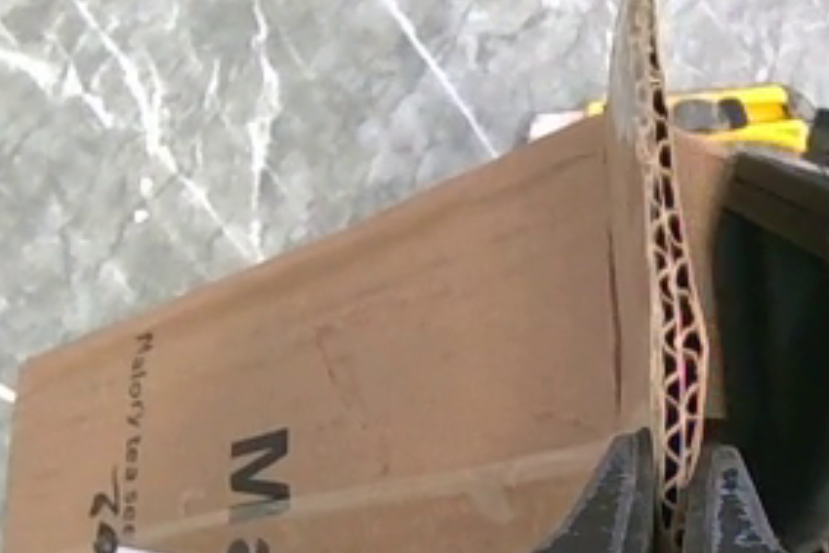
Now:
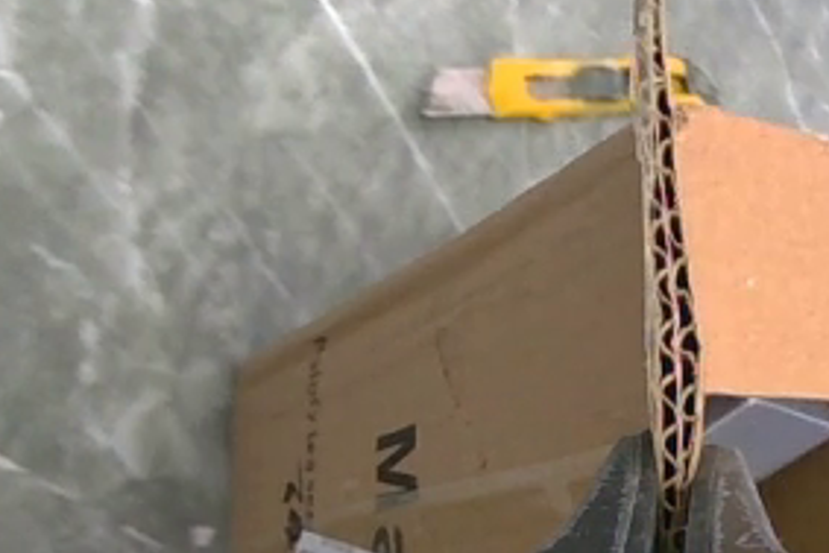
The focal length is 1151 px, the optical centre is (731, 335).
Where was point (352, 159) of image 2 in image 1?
hidden
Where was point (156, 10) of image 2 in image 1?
[282, 84]
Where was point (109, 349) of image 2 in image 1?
hidden
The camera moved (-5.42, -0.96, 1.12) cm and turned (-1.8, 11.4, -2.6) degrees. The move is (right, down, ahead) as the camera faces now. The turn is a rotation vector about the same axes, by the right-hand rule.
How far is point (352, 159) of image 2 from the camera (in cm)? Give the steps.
Match in image 1: hidden, so can't triangulate
Depth ≈ 39.3 cm
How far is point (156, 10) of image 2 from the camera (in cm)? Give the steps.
Match in image 1: (282, 84)
Lens distortion: small
Corrected for the turn = (282, 84) rotated by (1.8, -11.4, 2.6) degrees = (1, -11)
Shift in x = 1 - 156 = -155 px
Pixels from centre = 1 - 731 = -730 px
Depth = (focal length * move right - pixels from centre * move ahead) / shift = (1151 * (-5.42) - (-730) * 1.12) / (-155) = (-6238.42 - (-817.6)) / (-155) = -5420.82 / (-155) = 35.0 cm
